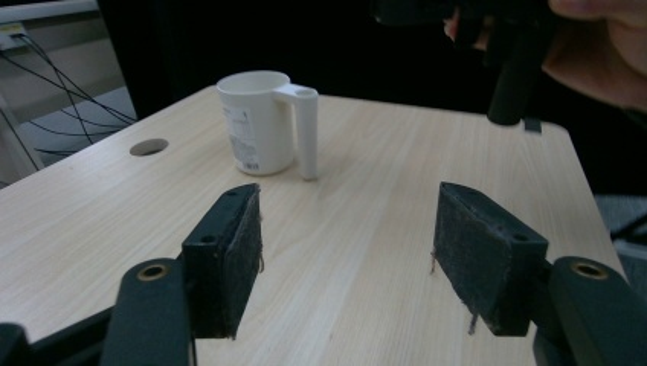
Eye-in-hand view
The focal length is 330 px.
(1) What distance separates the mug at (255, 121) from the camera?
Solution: Approx. 33.0 centimetres.
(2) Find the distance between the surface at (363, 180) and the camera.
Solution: Approx. 36.3 centimetres.
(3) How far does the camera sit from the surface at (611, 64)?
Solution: Approx. 21.4 centimetres.
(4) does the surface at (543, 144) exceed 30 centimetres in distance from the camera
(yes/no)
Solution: Yes.
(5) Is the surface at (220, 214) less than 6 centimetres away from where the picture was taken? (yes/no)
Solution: No.
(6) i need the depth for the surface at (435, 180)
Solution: Approx. 36.1 centimetres.
